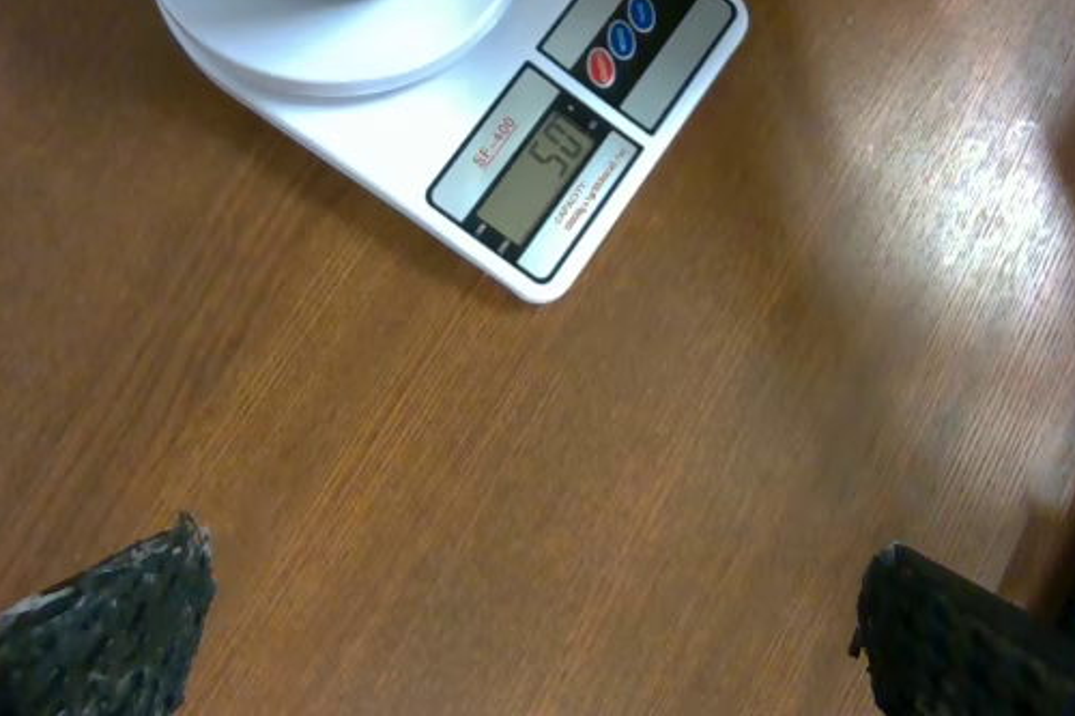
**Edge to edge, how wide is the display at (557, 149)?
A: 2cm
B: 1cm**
A

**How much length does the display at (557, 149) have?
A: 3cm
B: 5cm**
B

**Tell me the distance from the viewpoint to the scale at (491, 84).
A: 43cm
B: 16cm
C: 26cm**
C

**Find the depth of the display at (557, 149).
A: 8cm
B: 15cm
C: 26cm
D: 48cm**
C

